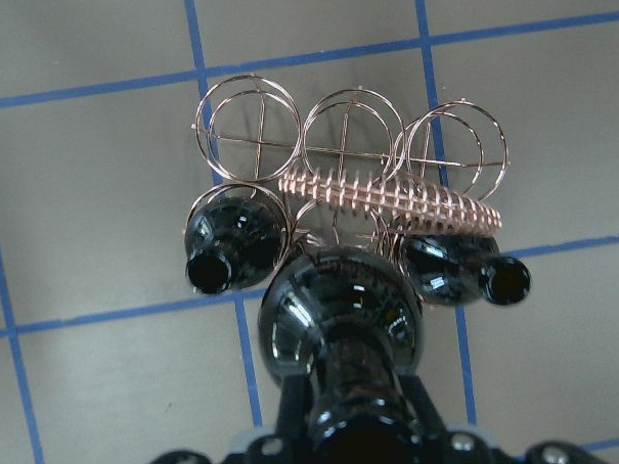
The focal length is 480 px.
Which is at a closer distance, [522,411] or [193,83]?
[193,83]

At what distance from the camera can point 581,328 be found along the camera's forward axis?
53.2 cm

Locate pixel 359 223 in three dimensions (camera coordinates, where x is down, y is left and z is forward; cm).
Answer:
(-0.9, -5.4, 51.4)

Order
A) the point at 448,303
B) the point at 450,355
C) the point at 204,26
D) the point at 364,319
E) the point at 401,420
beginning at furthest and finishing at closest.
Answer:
the point at 450,355
the point at 204,26
the point at 448,303
the point at 364,319
the point at 401,420

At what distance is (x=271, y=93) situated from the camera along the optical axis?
500mm

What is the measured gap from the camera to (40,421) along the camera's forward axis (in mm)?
527

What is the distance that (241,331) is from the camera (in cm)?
52.3

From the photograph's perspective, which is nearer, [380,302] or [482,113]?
[380,302]

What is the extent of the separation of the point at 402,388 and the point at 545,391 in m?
0.478

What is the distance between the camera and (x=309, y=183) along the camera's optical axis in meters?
0.194

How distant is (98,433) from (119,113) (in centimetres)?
35.0

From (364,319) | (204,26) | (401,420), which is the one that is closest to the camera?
(401,420)

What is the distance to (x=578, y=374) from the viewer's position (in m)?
0.536

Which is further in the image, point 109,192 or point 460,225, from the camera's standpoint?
point 109,192

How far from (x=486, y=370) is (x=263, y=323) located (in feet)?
1.350

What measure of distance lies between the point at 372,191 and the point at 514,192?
1.247 feet

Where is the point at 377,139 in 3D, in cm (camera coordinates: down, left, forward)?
(-9.9, -7.2, 50.7)

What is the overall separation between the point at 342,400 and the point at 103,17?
503mm

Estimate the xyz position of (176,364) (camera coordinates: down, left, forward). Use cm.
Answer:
(14.5, 14.6, 52.4)

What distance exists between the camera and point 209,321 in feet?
1.709

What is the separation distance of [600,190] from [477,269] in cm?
32.5

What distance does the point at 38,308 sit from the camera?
1.691 ft

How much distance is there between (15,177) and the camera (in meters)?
0.502
